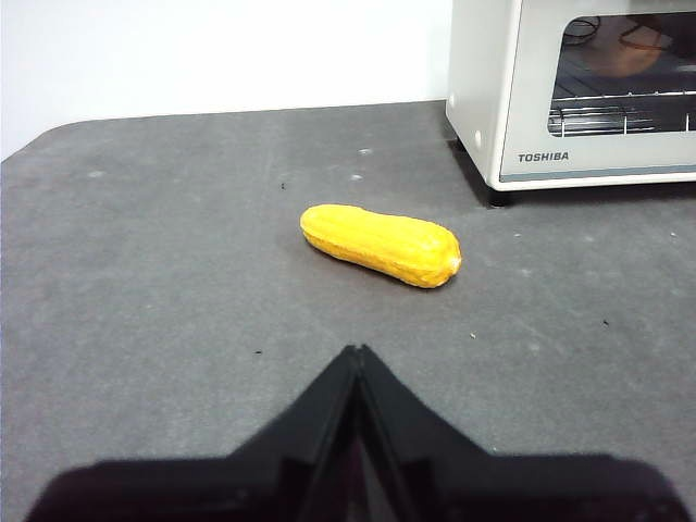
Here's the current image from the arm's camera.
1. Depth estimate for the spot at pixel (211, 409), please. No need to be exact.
11 inches.
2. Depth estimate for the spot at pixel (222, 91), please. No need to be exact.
28 inches.
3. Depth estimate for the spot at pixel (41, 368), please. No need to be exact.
12 inches.
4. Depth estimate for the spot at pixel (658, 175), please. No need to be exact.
16 inches.
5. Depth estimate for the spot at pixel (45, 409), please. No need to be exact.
11 inches.
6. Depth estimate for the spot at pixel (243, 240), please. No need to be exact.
16 inches.
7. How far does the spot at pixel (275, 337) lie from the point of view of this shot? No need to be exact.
12 inches.
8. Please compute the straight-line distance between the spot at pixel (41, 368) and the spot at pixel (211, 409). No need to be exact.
5 inches.
